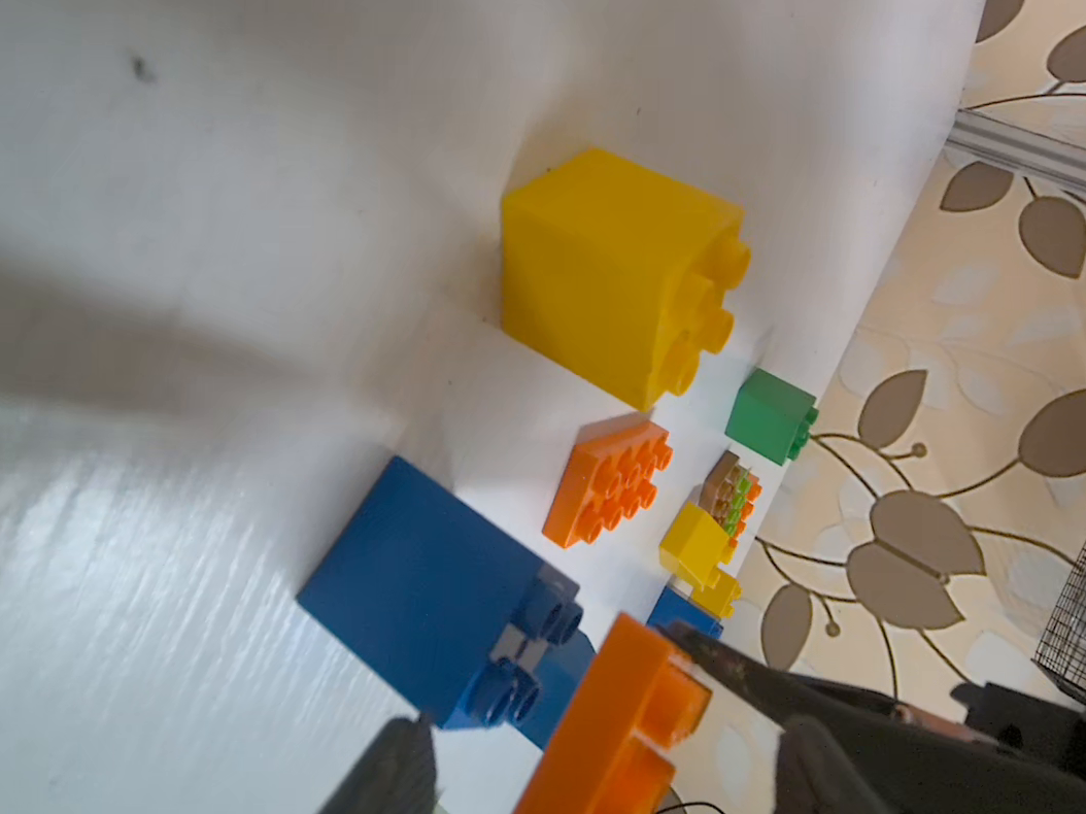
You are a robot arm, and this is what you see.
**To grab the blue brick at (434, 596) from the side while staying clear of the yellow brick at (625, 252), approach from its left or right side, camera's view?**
left

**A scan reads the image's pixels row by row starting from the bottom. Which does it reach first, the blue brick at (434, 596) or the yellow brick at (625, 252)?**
the blue brick

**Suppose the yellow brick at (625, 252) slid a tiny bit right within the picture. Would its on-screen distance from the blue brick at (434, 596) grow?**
yes

